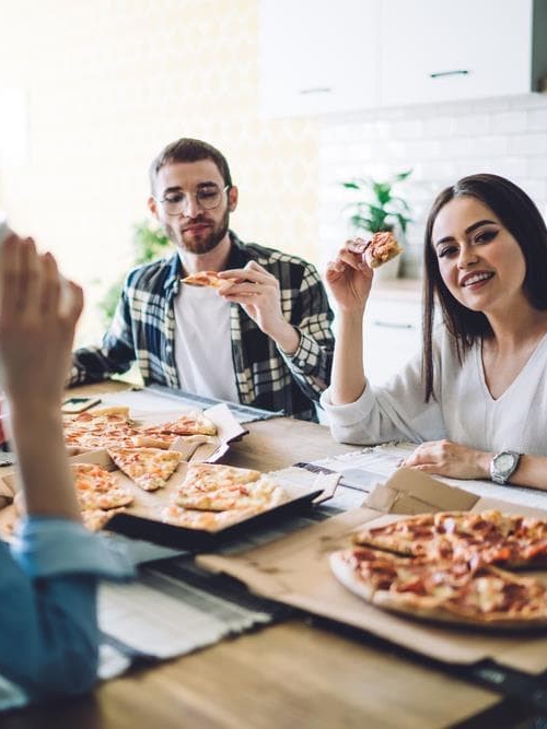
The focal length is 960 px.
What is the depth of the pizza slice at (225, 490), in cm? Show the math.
Edges: (177, 486), (278, 491)
Real size ≈ 17.0 cm
Apparent size = √((278 - 177)² + (491 - 486)²) = 101 px
Depth = focal length × real size / apparent size = 960 × 17.0 / 101 = 161.6 cm
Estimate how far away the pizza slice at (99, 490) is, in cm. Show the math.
Edges: (77, 496), (134, 497)
Real size ≈ 10.0 cm
Apparent size = √((134 - 77)² + (497 - 496)²) = 57 px
Depth = focal length × real size / apparent size = 960 × 10.0 / 57 = 168.4 cm
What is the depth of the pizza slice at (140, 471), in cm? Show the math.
Edges: (108, 454), (180, 455)
Real size ≈ 13.7 cm
Apparent size = √((180 - 108)² + (455 - 454)²) = 72 px
Depth = focal length × real size / apparent size = 960 × 13.7 / 72 = 182.7 cm
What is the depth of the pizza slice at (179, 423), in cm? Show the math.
Edges: (142, 427), (215, 425)
Real size ≈ 16.1 cm
Apparent size = √((215 - 142)² + (427 - 425)²) = 73 px
Depth = focal length × real size / apparent size = 960 × 16.1 / 73 = 211.7 cm
